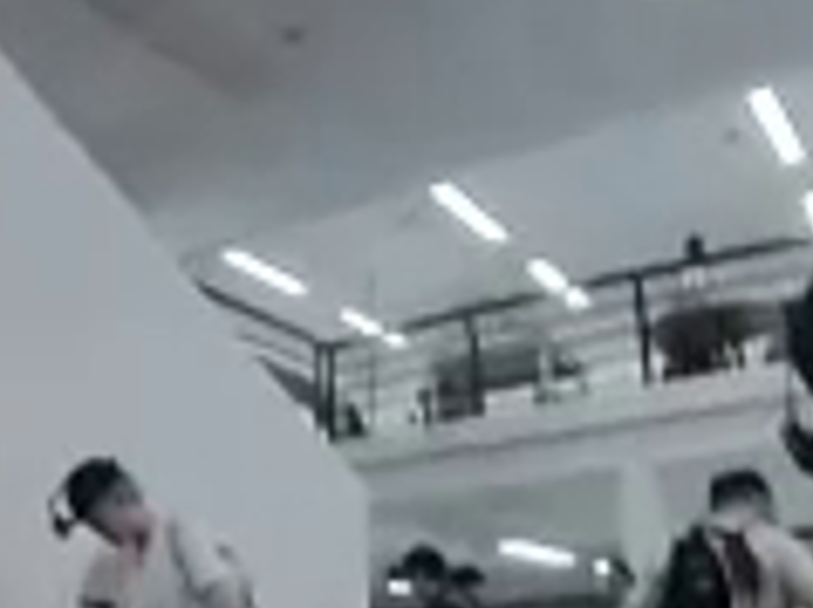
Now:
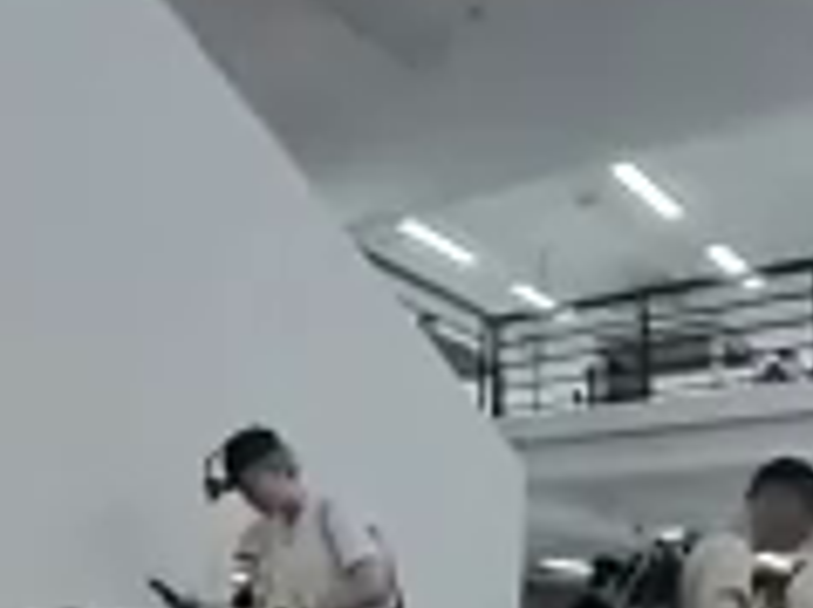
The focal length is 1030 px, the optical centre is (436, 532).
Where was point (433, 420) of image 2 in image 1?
[275, 447]
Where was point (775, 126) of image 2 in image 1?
[588, 143]
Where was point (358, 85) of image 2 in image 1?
[182, 115]
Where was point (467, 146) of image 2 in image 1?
[292, 174]
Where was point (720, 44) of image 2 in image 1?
[532, 64]
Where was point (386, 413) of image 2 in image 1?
[227, 443]
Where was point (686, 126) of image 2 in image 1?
[503, 145]
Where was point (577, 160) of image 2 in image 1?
[399, 184]
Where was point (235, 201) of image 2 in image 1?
[64, 233]
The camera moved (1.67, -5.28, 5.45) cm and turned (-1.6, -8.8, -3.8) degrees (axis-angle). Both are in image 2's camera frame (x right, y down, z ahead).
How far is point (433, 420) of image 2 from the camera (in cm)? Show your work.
Same point in image 1: (275, 447)
Lens distortion: small
With the camera's turn undone = (275, 447) rotated by (1.6, 8.8, 3.8) degrees = (441, 414)
Shift in x = 441 − 433 = 8 px, too small to triangulate
Depth ≈ 444.7 cm
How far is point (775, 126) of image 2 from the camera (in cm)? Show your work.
Same point in image 1: (588, 143)
Lens distortion: too large to triangulate
Depth ≈ 686.1 cm
